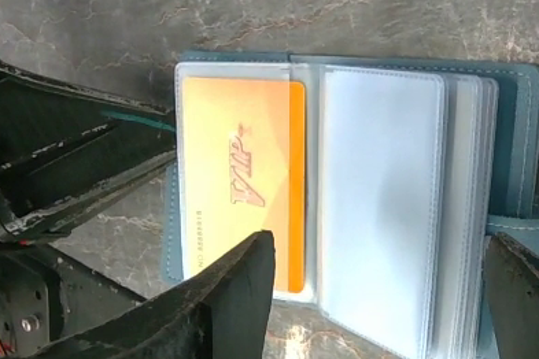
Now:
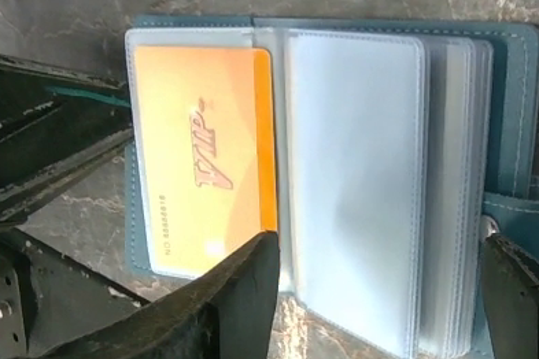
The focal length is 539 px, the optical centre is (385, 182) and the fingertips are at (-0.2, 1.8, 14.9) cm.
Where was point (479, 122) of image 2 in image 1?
[485, 149]
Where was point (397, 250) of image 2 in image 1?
[413, 261]
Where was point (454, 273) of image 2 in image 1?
[460, 286]
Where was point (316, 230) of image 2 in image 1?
[339, 245]
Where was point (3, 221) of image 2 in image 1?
[53, 232]
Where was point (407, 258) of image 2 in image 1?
[422, 269]
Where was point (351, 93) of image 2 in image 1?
[379, 120]
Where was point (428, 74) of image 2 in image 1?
[446, 106]
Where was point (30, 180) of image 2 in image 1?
[85, 193]
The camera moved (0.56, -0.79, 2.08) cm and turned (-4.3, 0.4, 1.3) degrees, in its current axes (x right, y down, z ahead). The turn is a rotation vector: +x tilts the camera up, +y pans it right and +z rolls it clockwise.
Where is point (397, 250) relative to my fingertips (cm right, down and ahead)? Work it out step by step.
Same point in image 1: (413, 261)
Lens distortion: small
Corrected for the turn = (413, 261) rotated by (4.3, -0.4, -1.3) degrees = (410, 219)
Parallax in y = 219 - 250 = -31 px
Pixels from centre = 219 - 182 = 37 px
Depth = (focal length · move down - pixels from centre · move ahead) / parallax = (539 · (-0.79) - 37 · 2.08) / (-31) = (-425.81 - 76.96) / (-31) = -502.77 / (-31) = 16.2 cm
Right of the camera = (x - centre x) · depth / focal length = (397 - 385) · 16.2 / 539 = 0.4 cm
Down from the camera = (y - centre y) · depth / focal length = (250 - 182) · 16.2 / 539 = 2.0 cm
From the fingertips = (right, down, depth) - fingertips = (0.4, 2.0, 16.2) - (-0.2, 1.8, 14.9) = (0.6, 0.2, 1.3) cm
Between the fingers? maybe
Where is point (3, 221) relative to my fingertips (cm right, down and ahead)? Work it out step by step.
Same point in image 1: (53, 232)
Lens distortion: small
Corrected for the turn = (53, 232) rotated by (4.3, -0.4, -1.3) degrees = (50, 199)
Parallax in x = 50 - 3 = 47 px
Pixels from centre = 50 - 385 = -335 px
Depth = (focal length · move right - pixels from centre · move ahead) / parallax = (539 · 0.56 - (-335) · 2.08) / 47 = (301.84 - (-696.8)) / 47 = 998.64 / 47 = 21.2 cm
Right of the camera ≈ -15.2 cm
Down from the camera ≈ 1.5 cm
From the fingertips = (right, down, depth) - fingertips = (-15.2, 1.5, 21.2) - (-0.2, 1.8, 14.9) = (-15.0, -0.3, 6.3) cm
Between the fingers? no
